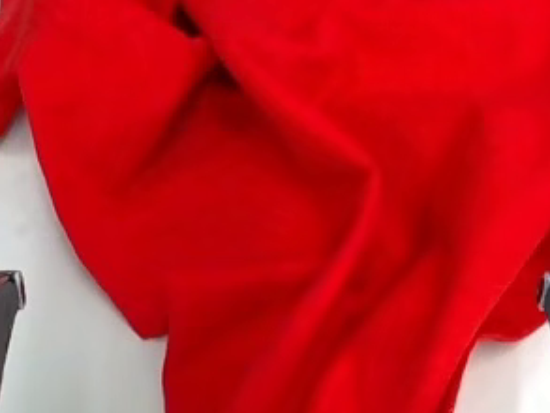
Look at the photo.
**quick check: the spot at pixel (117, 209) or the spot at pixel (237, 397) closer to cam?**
spot at pixel (237, 397)

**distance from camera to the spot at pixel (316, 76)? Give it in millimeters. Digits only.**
254

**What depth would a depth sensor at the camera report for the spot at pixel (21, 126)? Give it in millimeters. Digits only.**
269

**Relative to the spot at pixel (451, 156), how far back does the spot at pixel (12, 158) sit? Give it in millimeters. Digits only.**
34

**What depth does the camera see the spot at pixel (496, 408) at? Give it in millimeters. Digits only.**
180

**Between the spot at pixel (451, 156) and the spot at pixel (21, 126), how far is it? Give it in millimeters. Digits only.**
154

